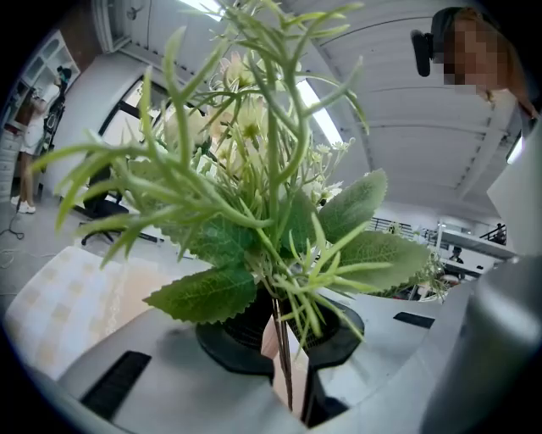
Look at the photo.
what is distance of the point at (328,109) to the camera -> 134.5 centimetres.
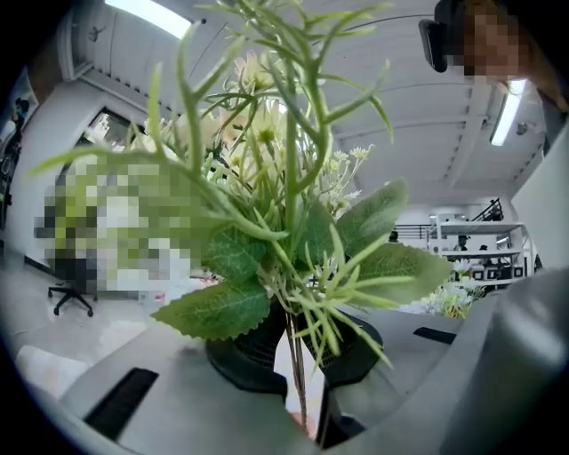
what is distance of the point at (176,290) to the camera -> 138.9 centimetres.
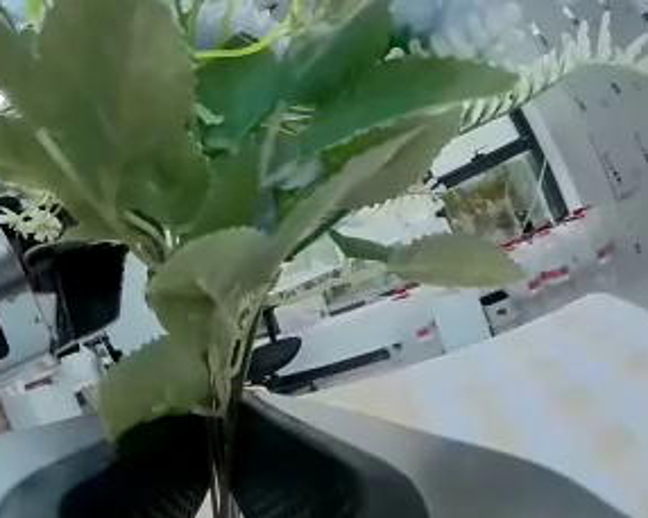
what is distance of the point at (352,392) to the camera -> 49.2 centimetres.
